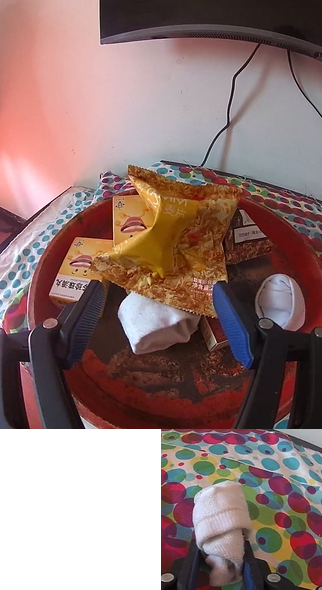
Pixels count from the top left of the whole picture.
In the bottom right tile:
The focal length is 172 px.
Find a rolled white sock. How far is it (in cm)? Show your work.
Position in the image: (220, 513)
Edges: (196, 540), (252, 526)
Span in pixels = √((252 − 196)² + (540 − 526)²) = 58 px
Real span ≈ 3.7 cm
Depth = focal length × real span ÷ span in pixels = 172 × 3.7 ÷ 58 = 11.0 cm
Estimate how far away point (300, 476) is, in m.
0.201
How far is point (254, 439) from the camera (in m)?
0.246
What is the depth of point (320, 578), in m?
0.119
